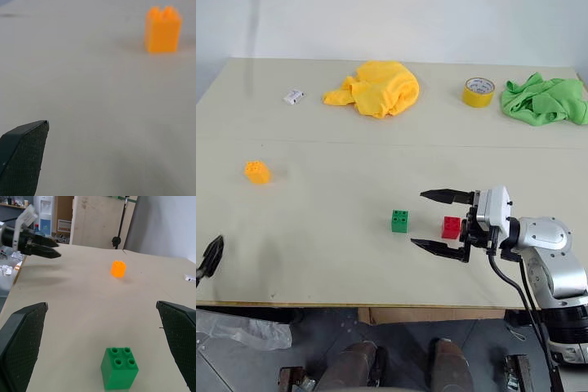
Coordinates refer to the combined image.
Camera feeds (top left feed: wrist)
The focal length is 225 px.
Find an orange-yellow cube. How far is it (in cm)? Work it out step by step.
Pixel: (164, 30)
Edge pixels: (162, 8), (162, 52)
Span in pixels = 52 - 8 = 44 px
True span ≈ 4.8 cm
Distance from the camera = focal length * true span / span in pixels = 225 * 4.8 / 44 = 24.5 cm
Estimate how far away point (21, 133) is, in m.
0.077
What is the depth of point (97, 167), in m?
0.136
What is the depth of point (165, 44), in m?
0.250
